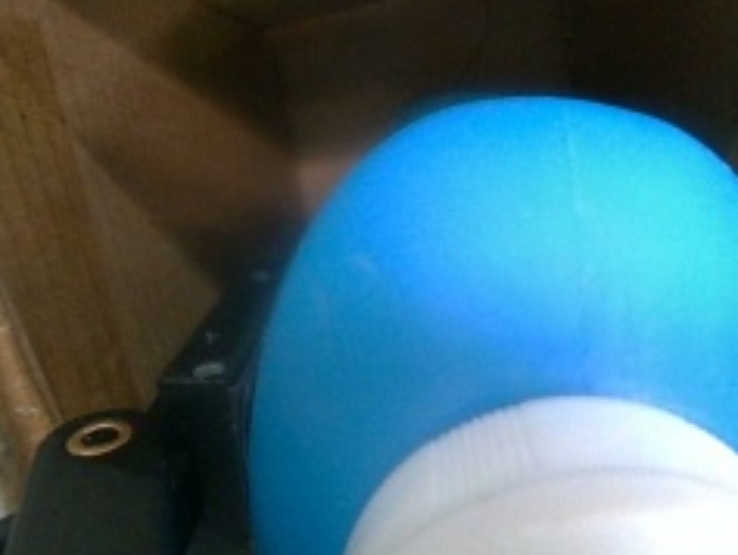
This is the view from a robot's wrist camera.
### Tell me the distance from the camera to the point at 549,51. Reply in plain English.
Maybe 20.4cm.

### Camera-to-point at 362,73 range? Reply in plain English.
It's about 21.0cm away.

### The point at 518,35 — depth? Reply in plain English.
20.3cm, roughly.

### Tell me the depth offset from the point at 60,297 to the point at 284,35. Reply in plain English.
Close to 12.3cm.

### Between the point at 200,157 and the point at 418,73, which is further from where the shot was taken? Reply in plain English.
The point at 418,73, I'd say.

### need distance the point at 518,35 to the point at 549,51
Reply in plain English.
About 1.1cm apart.

